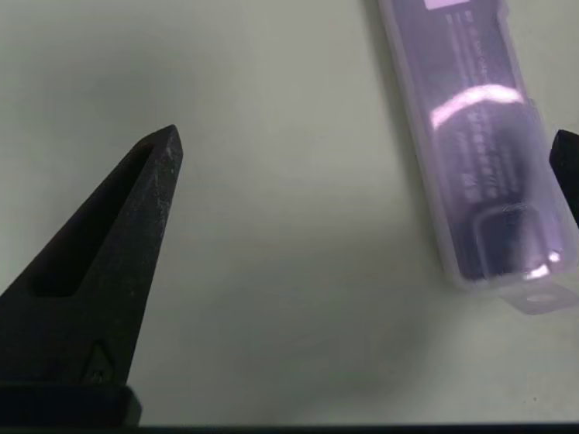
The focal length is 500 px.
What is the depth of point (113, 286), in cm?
8.2
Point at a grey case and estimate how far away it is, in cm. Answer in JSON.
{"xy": [464, 85], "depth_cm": 14.6}
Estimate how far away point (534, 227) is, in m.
0.140
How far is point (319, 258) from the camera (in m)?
0.153
